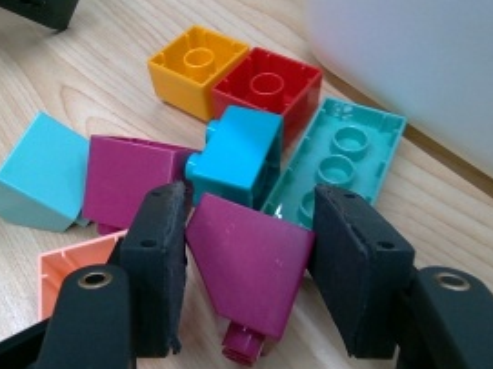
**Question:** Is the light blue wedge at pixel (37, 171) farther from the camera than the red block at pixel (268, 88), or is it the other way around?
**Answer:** the red block

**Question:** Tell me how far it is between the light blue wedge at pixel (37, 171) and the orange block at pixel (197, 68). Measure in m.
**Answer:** approximately 0.075 m

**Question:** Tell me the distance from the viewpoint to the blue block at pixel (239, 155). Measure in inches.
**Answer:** approximately 4.7 in

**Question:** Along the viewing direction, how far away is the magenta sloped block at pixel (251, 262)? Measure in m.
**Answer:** approximately 0.089 m

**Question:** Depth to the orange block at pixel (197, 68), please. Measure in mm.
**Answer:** approximately 162 mm

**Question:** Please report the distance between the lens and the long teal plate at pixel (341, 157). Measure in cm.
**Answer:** approximately 13.9 cm

